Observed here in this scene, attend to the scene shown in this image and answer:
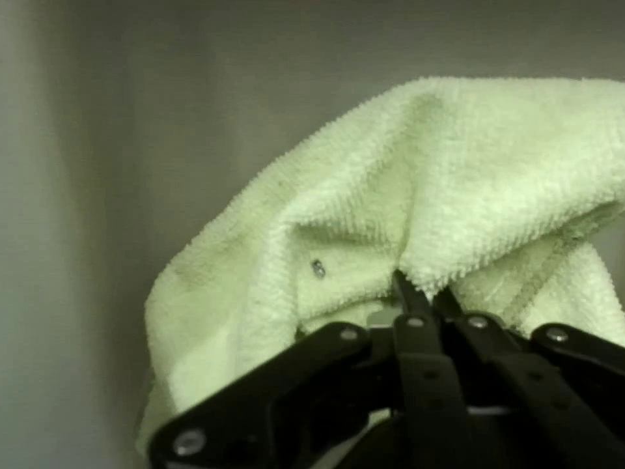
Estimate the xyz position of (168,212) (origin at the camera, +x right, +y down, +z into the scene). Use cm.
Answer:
(-5.7, -0.9, 19.2)

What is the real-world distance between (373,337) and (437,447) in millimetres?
54

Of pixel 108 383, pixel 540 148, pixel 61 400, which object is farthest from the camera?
pixel 108 383

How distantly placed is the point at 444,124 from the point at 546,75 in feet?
0.149

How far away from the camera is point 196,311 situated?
6.44 inches

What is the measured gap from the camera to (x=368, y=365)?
4.71 inches

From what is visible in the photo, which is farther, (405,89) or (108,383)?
(108,383)

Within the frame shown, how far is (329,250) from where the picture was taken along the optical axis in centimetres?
15.2

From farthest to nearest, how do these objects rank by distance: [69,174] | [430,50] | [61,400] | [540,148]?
[61,400]
[69,174]
[430,50]
[540,148]

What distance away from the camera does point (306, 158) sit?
151 mm

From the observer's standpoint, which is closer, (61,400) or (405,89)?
(405,89)

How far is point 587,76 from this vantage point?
14.6cm

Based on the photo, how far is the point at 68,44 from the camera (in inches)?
6.54

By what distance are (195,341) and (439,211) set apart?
0.090m

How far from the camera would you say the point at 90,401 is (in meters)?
0.226

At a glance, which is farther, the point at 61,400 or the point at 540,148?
the point at 61,400

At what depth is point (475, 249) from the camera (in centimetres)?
13.0

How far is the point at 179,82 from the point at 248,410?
0.392ft

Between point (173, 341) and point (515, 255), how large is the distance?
114mm

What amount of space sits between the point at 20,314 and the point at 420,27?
0.175 m

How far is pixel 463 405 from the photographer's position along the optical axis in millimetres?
88

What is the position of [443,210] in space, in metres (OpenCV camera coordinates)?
(0.037, -0.007, 0.132)

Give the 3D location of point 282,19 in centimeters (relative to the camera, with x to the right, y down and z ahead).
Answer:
(-0.9, -6.9, 15.4)
